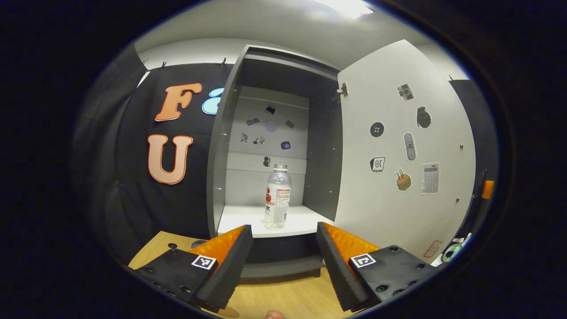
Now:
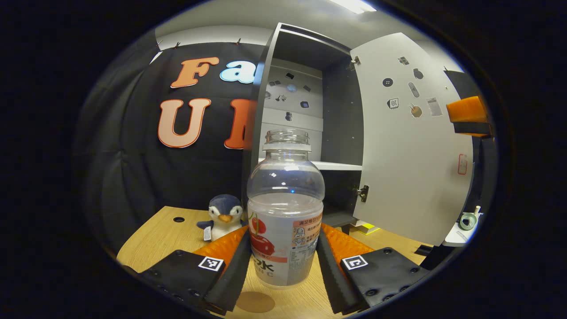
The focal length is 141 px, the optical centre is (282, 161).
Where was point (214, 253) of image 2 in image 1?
on the gripper
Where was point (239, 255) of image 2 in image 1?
on the gripper
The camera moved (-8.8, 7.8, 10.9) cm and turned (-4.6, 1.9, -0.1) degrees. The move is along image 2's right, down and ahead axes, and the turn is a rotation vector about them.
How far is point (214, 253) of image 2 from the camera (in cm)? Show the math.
Match in image 1: it moves with the camera, so can't triangulate
Depth ≈ 7.8 cm
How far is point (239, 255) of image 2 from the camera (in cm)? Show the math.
Match in image 1: it moves with the camera, so can't triangulate
Depth ≈ 8.1 cm
